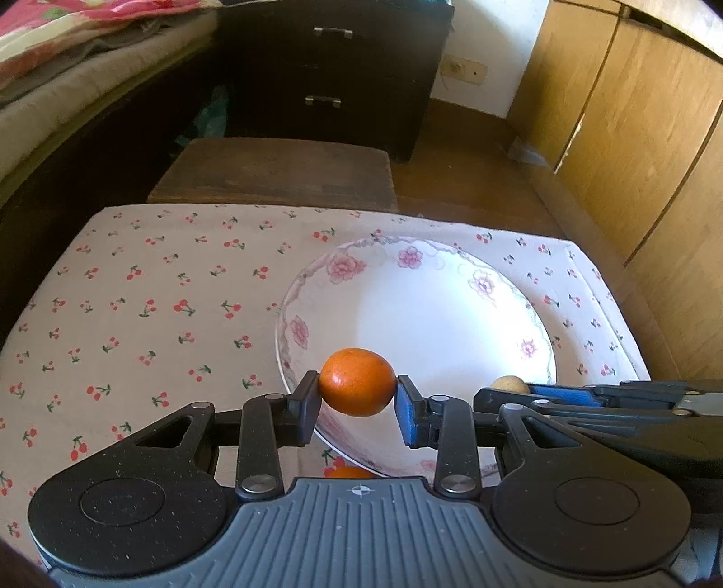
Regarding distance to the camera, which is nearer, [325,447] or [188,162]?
[325,447]

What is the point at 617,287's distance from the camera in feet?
2.17

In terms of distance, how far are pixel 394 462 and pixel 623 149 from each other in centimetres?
90.5

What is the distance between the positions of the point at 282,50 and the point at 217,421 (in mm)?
865

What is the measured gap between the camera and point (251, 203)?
1.041 feet

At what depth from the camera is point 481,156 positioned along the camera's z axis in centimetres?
108.8

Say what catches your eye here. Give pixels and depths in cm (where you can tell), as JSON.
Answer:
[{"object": "yellow-brown fruit", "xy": [509, 385]}, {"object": "cherry-print cloth", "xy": [149, 290], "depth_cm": 22.8}, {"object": "wooden stool", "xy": [276, 172], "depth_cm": 35.5}, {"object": "dark drawer chest", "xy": [330, 73], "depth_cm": 69.8}]

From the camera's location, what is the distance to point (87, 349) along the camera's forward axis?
0.18 meters

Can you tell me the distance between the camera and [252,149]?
380 mm

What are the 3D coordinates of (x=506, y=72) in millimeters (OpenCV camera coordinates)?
(553, -889, 977)

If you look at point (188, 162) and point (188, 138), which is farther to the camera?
point (188, 138)

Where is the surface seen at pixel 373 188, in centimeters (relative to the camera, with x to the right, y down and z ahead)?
(1.3, -13.0, 36.1)

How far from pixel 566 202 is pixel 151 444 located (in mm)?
1083

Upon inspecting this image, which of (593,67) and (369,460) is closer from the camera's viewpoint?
(369,460)

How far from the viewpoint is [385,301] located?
0.25m

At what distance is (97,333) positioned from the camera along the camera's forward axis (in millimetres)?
192

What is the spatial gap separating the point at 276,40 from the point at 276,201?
2.039 ft

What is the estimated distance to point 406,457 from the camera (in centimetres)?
17.0
